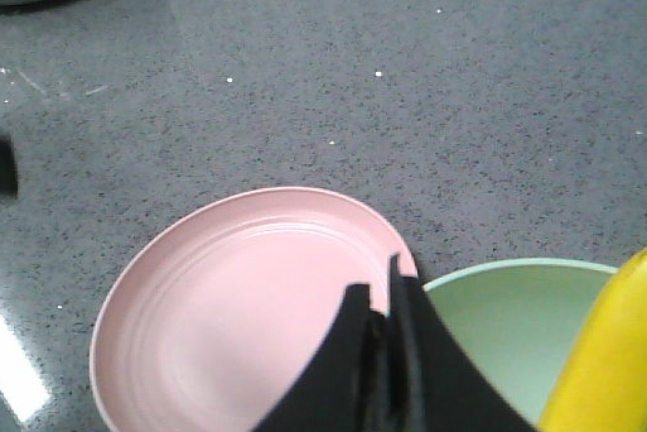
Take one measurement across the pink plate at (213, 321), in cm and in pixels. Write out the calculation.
Physical size ≈ 19.5 cm
Edge pixels: (105, 421), (353, 200)
Size in the image = √((353 − 105)² + (421 − 200)²) = 332 px
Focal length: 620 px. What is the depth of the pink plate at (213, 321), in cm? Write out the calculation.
Depth = focal length × physical size ÷ size in the image = 620 × 19.5 ÷ 332 = 36.4 cm
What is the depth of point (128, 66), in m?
0.65
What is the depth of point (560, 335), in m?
0.30
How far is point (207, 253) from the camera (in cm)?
43.5
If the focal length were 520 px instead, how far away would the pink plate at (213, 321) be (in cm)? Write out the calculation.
Depth = focal length × physical size ÷ size in the image = 520 × 19.5 ÷ 332 = 30.5 cm
